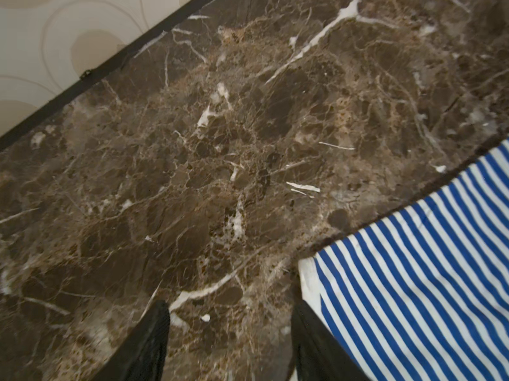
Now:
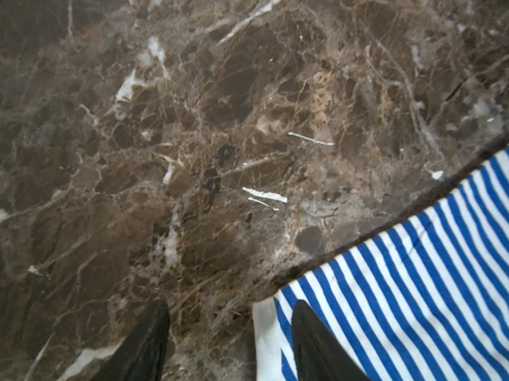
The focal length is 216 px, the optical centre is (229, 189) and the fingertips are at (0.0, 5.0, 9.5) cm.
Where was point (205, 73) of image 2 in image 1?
[256, 104]
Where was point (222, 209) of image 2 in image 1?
[272, 197]
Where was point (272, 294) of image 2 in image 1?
[312, 256]
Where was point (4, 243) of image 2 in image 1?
[130, 221]
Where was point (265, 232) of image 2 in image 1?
[304, 213]
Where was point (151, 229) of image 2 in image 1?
[223, 211]
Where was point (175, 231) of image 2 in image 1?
[240, 213]
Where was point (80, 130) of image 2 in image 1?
[175, 147]
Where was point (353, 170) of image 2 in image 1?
[370, 167]
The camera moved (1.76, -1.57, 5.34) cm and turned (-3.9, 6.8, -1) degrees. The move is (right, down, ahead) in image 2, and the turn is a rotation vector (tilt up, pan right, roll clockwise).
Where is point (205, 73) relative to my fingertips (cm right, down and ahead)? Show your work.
Same point in image 1: (256, 104)
Lens distortion: small
Corrected for the turn = (256, 104) rotated by (3.9, -6.8, 1) degrees = (232, 88)
Parallax in x = 232 - 205 = 27 px
Pixels from centre = 232 - 229 = 3 px
Depth = (focal length * move right - pixels from centre * move ahead) / parallax = (216 * 1.76 - 3 * 5.34) / 27 = (380.16 - 16.02) / 27 = 364.14 / 27 = 13.5 cm
Right of the camera: about -1.5 cm
Down from the camera: about -6.8 cm
Offset = (right, down, depth) - fingertips = (-1.5, -6.8, 13.5) - (0.0, 5.0, 9.5) = (-1.5, -11.8, 4.0) cm
Would closing now pinch that exact spot? no
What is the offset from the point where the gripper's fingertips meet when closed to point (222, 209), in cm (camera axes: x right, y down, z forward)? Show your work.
Same point in image 1: (272, 197)
Lens distortion: small
Corrected for the turn = (272, 197) rotated by (3.9, -6.8, 1) degrees = (246, 183)
Parallax in y = 183 - 209 = -26 px
Pixels from centre = 183 - 189 = -6 px
Depth = (focal length * move down - pixels from centre * move ahead) / parallax = (216 * (-1.57) - (-6) * 5.34) / (-26) = (-339.12 - (-32.04)) / (-26) = -307.08 / (-26) = 11.8 cm
Right of the camera = (x - centre x) * depth / focal length = (222 - 229) * 11.8 / 216 = -0.4 cm
Down from the camera = (y - centre y) * depth / focal length = (209 - 189) * 11.8 / 216 = 1.1 cm
Offset = (right, down, depth) - fingertips = (-0.4, 1.1, 11.8) - (0.0, 5.0, 9.5) = (-0.4, -3.9, 2.3) cm
Would closing now pinch that exact spot? no
